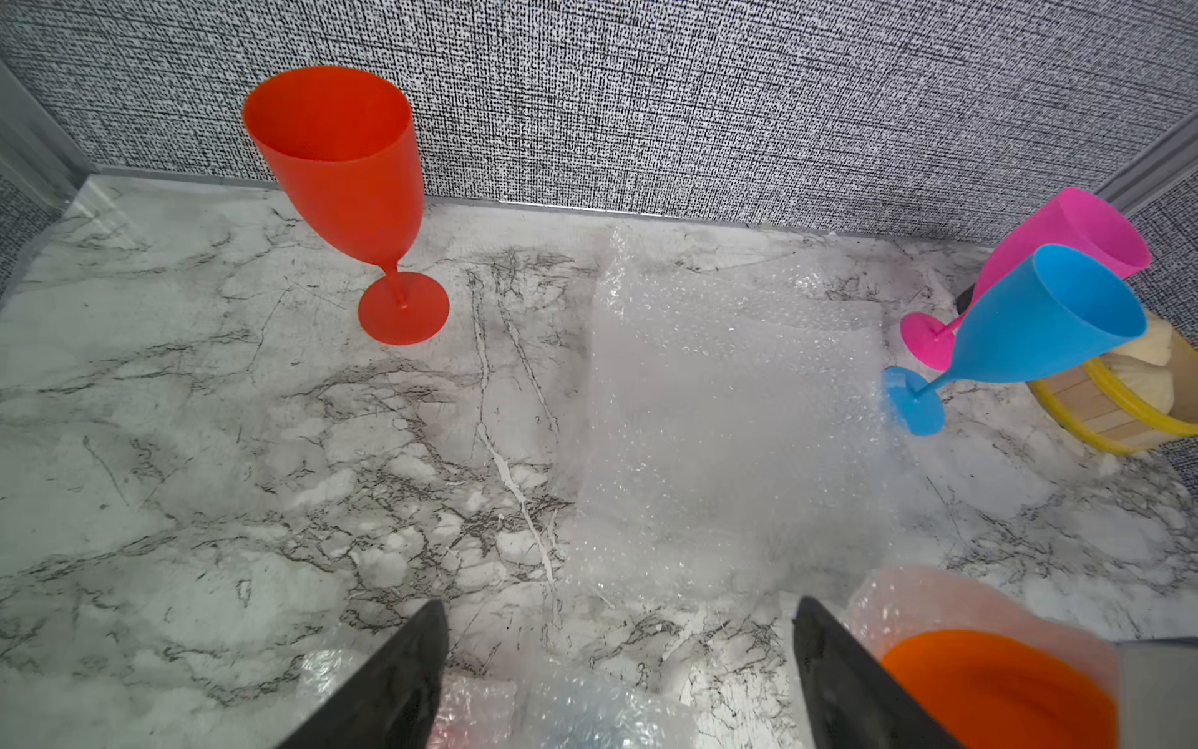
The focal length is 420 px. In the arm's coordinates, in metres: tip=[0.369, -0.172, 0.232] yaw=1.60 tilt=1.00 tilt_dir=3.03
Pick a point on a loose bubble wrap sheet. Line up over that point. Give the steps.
Loose bubble wrap sheet: at (725, 401)
Going straight down, the gripper lands at: (546, 631)
Gap right in the image ≈ 0.153 m
Gap up in the image ≈ 0.174 m
Image right, in the arm's axes = (cos(yaw), sin(yaw)) = (cos(1.60), sin(1.60)) = (-0.029, 1.000)
Image up, in the arm's axes = (-sin(yaw), cos(yaw)) = (-1.000, -0.029)
Move = gap right × image right + gap up × image up = 0.153 × (-0.029, 1.000) + 0.174 × (-1.000, -0.029) = (-0.178, 0.148) m
Target = tip + move = (0.369, -0.172) + (-0.178, 0.148) = (0.191, -0.024) m
Distance to move = √((-0.178)² + 0.148²) = 0.231 m
Lined up to begin with (within 0.02 m)? 0.231 ≥ 0.02, so no
